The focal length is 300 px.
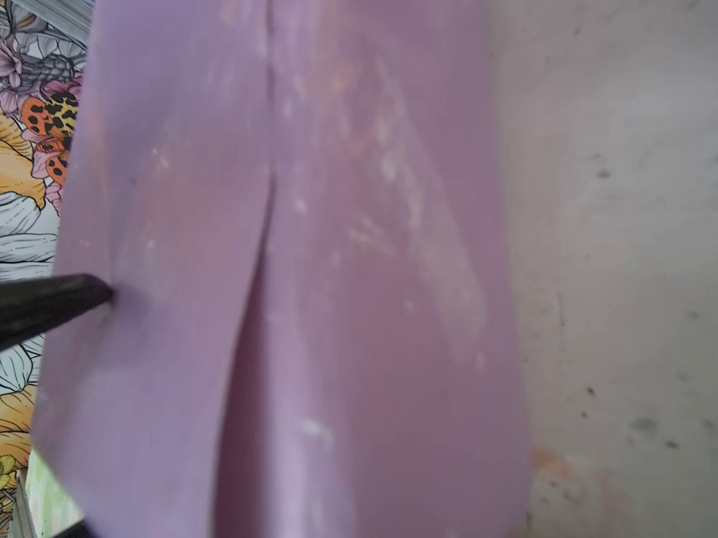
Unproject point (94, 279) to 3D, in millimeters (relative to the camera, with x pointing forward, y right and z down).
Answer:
(72, -67, 3)

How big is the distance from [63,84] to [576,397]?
79.1 centimetres

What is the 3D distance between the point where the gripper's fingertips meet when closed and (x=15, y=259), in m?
0.67

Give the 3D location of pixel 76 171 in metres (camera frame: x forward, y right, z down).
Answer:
(0.100, -0.097, -0.031)

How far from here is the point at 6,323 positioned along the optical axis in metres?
0.06

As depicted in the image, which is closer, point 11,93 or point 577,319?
point 577,319

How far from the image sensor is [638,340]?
0.07 m

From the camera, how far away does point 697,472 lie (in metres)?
0.06

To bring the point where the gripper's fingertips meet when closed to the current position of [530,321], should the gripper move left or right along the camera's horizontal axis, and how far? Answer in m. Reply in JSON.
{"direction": "right", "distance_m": 0.053}

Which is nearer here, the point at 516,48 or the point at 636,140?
the point at 636,140

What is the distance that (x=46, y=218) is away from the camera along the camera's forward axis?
19.44 inches

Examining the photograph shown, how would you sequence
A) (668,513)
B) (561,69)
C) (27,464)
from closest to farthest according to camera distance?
(668,513)
(561,69)
(27,464)

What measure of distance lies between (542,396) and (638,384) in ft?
0.06

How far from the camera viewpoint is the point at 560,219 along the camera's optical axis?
0.09m

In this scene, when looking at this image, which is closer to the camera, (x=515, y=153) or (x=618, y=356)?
(x=618, y=356)

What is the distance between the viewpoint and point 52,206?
499 mm

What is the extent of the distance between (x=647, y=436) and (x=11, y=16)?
835mm

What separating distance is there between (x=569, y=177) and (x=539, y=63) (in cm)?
3.5

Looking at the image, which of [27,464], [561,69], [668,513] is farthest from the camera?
[27,464]

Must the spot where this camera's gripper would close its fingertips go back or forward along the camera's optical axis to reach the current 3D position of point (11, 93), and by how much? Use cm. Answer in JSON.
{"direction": "forward", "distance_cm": 37.2}

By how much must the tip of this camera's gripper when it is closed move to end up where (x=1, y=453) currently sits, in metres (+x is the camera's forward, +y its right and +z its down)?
(0.350, -0.578, 0.225)

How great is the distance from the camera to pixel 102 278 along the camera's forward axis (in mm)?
81

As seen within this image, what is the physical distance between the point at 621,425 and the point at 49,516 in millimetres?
573

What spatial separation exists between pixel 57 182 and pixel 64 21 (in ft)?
0.83

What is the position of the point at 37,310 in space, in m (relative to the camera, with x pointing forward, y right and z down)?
(0.066, -0.076, 0.009)

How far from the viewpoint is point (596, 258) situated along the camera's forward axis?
0.08 meters

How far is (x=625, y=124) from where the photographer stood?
81 millimetres
